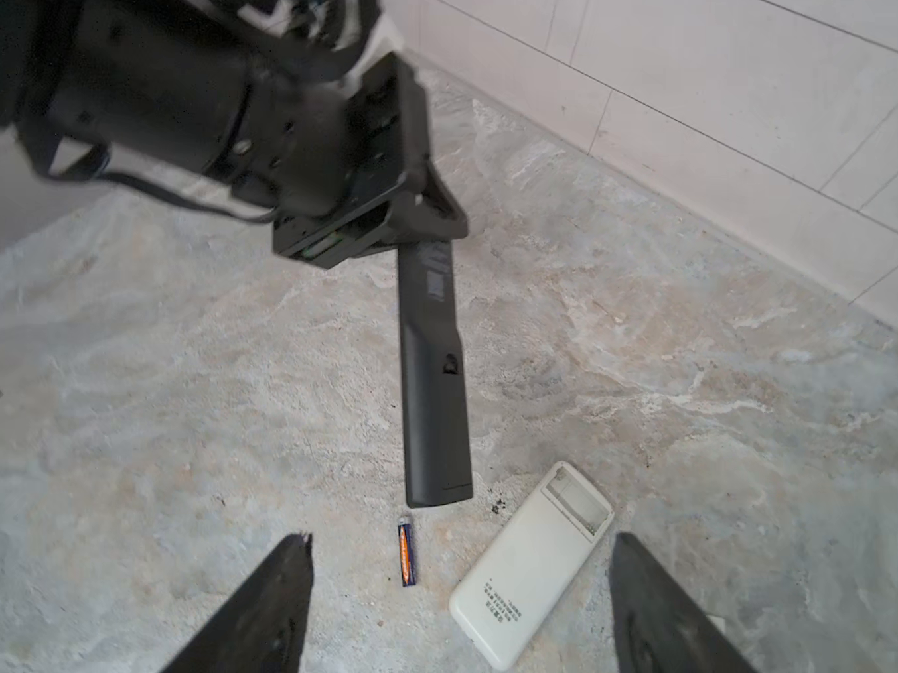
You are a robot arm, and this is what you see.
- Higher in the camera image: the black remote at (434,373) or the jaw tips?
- The black remote at (434,373) is higher in the camera image.
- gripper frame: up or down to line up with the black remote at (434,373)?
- It's down.
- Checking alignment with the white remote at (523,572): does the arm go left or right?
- Right, that's it.
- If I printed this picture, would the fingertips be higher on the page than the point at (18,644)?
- Yes.
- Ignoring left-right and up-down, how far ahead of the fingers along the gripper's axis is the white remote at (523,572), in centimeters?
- 13.9 centimeters from the fingertips.
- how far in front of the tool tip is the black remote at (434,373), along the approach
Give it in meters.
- Still 0.135 meters.
